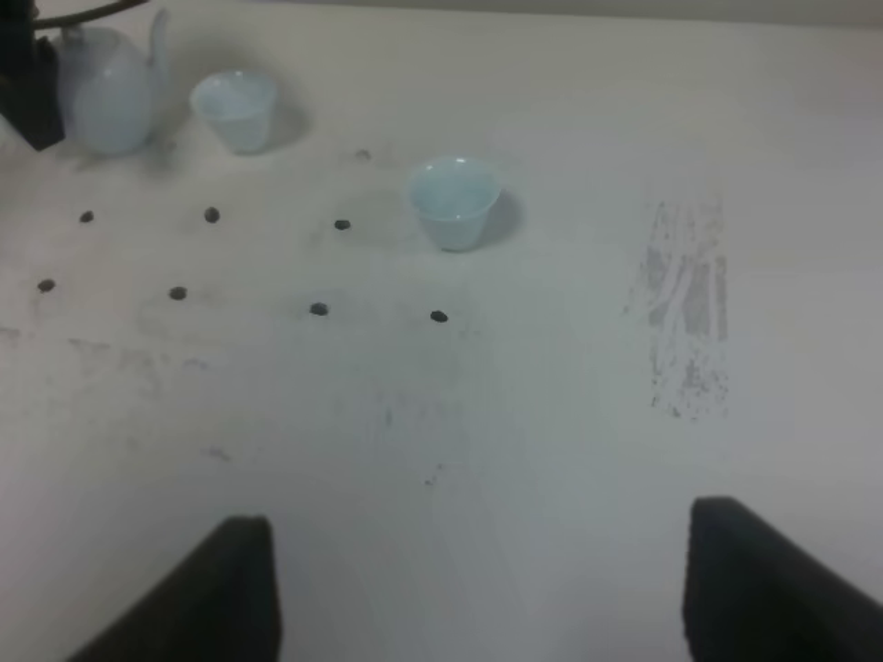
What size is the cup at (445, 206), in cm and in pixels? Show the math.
Actual span ≈ 5.5 cm
Opposite edges: (431, 237), (468, 159)
Span in pixels = √((468 - 431)² + (237 - 159)²) = 86 px
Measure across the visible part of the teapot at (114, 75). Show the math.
Actual span ≈ 8.5 cm
Opposite edges: (111, 29), (120, 153)
Span in pixels = √((120 - 111)² + (153 - 29)²) = 124 px
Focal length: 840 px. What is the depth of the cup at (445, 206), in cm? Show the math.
Depth = focal length × actual span / span in pixels = 840 × 5.5 / 86 = 53.7 cm
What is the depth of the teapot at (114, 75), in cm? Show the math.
Depth = focal length × actual span / span in pixels = 840 × 8.5 / 124 = 57.6 cm
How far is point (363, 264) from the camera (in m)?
0.525
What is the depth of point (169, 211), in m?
0.571
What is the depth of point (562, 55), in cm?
66.8
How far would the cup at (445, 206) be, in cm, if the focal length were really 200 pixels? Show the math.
Depth = focal length × actual span / span in pixels = 200 × 5.5 / 86 = 12.8 cm
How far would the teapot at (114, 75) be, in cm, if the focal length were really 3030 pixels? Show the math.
Depth = focal length × actual span / span in pixels = 3030 × 8.5 / 124 = 207.7 cm
